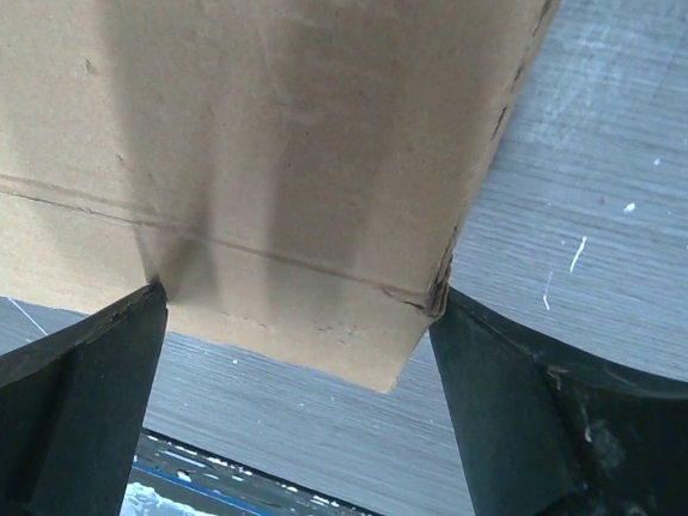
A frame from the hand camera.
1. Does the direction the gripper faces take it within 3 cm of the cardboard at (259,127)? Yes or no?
no
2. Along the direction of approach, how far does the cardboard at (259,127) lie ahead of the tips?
~0.7 cm
